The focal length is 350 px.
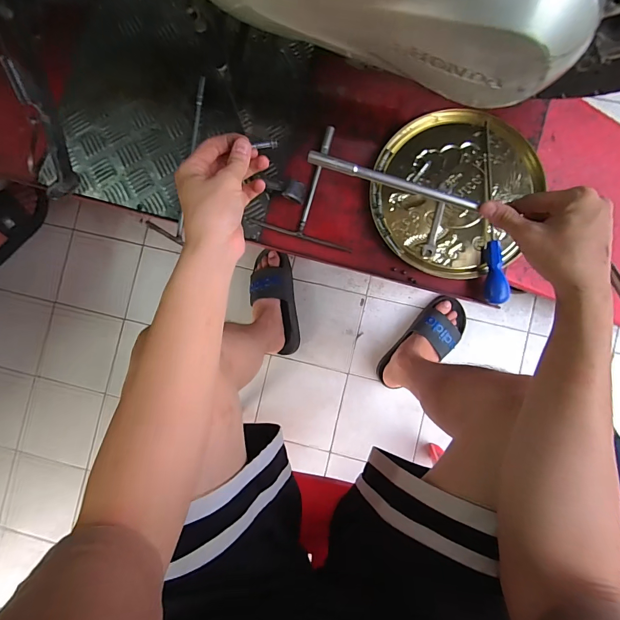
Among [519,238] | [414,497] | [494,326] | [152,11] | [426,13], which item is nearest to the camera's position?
[426,13]

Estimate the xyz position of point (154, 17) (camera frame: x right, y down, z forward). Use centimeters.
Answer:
(-27.1, -51.1, 64.1)

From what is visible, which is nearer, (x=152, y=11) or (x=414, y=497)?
(x=414, y=497)

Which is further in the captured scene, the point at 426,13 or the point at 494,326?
the point at 494,326

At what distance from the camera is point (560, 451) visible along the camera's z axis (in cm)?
28.2

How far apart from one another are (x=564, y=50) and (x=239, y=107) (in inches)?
18.75

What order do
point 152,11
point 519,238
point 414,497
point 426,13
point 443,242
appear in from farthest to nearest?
point 152,11 → point 443,242 → point 414,497 → point 519,238 → point 426,13

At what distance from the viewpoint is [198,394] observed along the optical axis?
0.314m

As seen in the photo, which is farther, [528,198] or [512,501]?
[528,198]

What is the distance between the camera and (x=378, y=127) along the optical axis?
58.4cm

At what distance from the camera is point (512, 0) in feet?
0.888

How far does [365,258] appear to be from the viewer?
0.568 m

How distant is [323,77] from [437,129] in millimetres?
208

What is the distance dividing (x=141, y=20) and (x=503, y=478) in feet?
2.850

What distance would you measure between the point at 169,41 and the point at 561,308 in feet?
2.436

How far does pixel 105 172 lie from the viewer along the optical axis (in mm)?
624

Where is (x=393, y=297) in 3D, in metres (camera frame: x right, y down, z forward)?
(0.211, -0.030, 0.878)

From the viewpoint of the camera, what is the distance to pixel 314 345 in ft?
2.909

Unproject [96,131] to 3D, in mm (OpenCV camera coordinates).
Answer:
(-366, -307, 632)

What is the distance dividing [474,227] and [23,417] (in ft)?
3.869

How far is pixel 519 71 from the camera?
294 millimetres

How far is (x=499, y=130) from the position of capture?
1.801ft

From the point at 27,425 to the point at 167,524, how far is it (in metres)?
0.942
